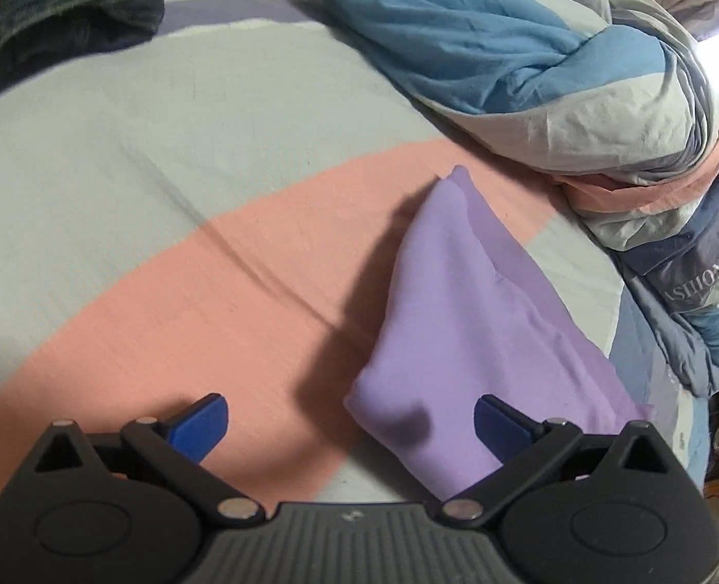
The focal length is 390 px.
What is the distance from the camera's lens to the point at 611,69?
318 millimetres

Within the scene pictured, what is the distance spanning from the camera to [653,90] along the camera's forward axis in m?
0.314

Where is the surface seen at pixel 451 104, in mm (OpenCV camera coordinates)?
(96, -199, 365)

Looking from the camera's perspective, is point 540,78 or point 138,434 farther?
point 540,78

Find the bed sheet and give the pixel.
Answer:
(160,276)

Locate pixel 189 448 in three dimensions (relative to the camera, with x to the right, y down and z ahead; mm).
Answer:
(-53, 48, 103)

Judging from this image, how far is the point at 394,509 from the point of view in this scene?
2.36 inches

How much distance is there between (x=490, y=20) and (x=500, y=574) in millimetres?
440

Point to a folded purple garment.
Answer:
(460, 318)

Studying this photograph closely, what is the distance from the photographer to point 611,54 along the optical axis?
12.51 inches

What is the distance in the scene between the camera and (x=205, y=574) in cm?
4.1

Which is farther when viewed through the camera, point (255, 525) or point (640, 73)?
point (640, 73)

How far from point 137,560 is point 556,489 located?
0.247ft

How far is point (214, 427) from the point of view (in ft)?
0.399

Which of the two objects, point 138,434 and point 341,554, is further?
point 138,434

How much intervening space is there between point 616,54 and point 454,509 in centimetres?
50.8

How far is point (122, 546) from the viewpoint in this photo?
4.2cm

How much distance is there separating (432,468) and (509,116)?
35.3 centimetres

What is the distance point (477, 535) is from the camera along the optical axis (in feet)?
0.170
